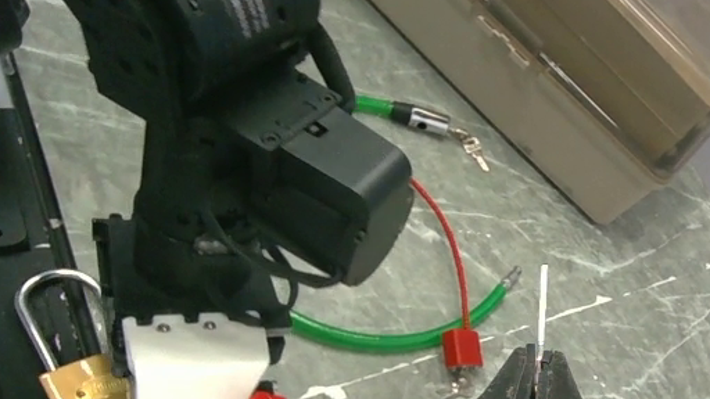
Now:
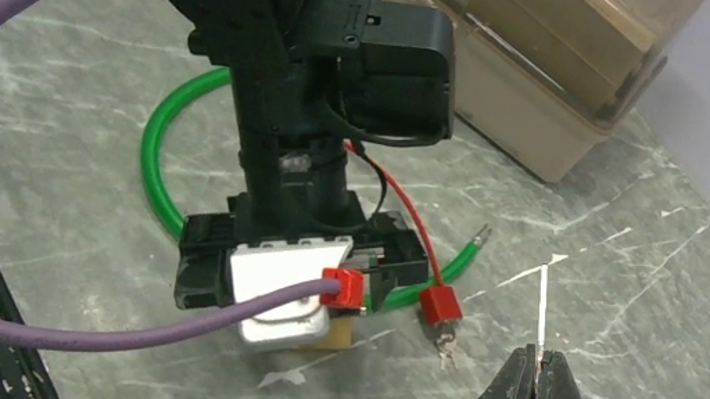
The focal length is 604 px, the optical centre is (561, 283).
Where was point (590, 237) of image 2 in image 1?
[634, 282]
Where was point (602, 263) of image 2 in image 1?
[644, 310]
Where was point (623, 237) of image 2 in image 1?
[667, 285]
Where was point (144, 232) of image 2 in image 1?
hidden
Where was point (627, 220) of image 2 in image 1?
[672, 269]
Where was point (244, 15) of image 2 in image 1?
moved
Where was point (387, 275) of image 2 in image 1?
moved
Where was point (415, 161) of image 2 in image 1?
[472, 190]
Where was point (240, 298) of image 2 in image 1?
moved
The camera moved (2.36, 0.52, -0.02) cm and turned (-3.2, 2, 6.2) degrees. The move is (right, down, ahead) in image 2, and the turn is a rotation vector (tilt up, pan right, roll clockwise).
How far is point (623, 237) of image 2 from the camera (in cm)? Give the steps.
In image 1: (667, 285)
Lens distortion: small
Without the rotation = (667, 285) rotated by (3.2, -2, -6.2) degrees = (643, 241)
Shift in x = 643 - 623 = 20 px
Pixels from centre = 643 - 561 = 82 px
Depth = (focal length * move right - pixels from centre * move ahead) / shift = (604 * 2.36 - 82 * (-0.02)) / 20 = (1425.44 - (-1.64)) / 20 = 1427.08 / 20 = 71.4 cm
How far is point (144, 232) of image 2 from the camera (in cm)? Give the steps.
In image 1: hidden, so can't triangulate
Depth by eye ≈ 44.5 cm
